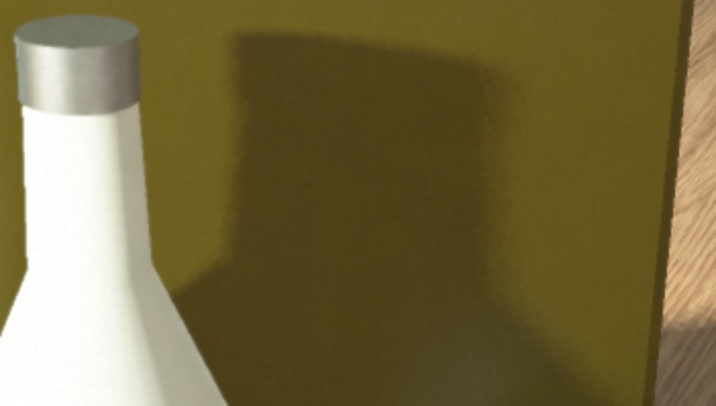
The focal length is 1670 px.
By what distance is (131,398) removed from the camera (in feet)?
1.40

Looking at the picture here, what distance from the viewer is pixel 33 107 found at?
1.354ft

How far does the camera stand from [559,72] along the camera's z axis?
0.54 m

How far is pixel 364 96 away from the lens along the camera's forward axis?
50.7cm

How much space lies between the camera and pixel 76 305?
1.397 feet
